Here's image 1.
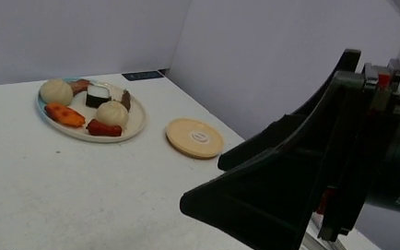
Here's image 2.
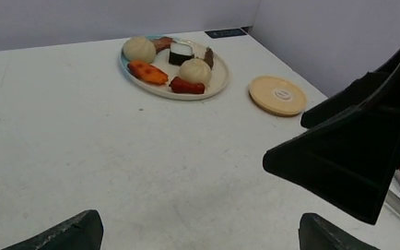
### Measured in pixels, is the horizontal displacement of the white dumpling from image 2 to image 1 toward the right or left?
Left

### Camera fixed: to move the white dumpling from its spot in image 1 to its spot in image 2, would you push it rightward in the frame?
Yes

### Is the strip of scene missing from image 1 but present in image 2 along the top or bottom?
Bottom

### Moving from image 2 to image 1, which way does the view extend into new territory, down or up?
Up

